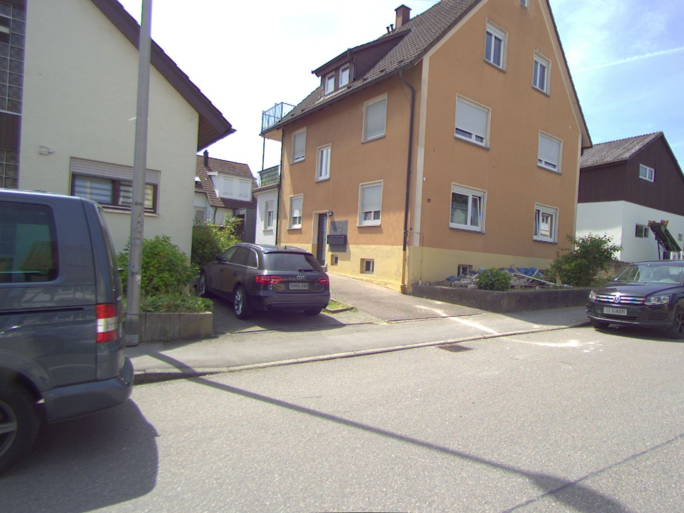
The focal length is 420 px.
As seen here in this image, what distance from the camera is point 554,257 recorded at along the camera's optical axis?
1496 cm

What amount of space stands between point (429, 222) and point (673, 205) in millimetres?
22044

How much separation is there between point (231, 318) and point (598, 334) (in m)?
7.42

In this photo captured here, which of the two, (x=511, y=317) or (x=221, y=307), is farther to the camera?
(x=511, y=317)

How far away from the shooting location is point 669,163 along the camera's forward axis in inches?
987

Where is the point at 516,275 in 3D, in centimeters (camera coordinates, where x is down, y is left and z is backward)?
(59, -566, -1335)

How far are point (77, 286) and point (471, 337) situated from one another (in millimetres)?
6685

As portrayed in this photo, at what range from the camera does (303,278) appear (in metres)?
8.26

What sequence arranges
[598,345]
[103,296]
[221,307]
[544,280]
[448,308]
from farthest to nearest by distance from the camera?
[544,280] → [448,308] → [221,307] → [598,345] → [103,296]

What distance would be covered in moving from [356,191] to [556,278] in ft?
24.2

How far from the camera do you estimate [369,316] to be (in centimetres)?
908

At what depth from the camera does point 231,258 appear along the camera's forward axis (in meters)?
11.0

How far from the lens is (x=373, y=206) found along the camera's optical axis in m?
14.2

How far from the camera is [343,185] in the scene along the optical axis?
1564 centimetres

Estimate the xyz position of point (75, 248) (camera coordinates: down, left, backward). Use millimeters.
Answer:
(-58, 1966, -3228)

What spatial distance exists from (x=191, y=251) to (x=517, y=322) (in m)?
9.13

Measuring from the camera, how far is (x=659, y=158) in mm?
24283

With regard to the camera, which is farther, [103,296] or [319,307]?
[319,307]

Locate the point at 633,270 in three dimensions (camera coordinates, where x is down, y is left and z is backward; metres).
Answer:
(0.34, -7.61, -10.58)

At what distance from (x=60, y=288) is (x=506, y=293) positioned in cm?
1003

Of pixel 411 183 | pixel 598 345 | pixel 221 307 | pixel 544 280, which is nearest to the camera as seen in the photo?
pixel 598 345

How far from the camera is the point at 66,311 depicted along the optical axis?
3.14m

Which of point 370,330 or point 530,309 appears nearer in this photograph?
point 370,330
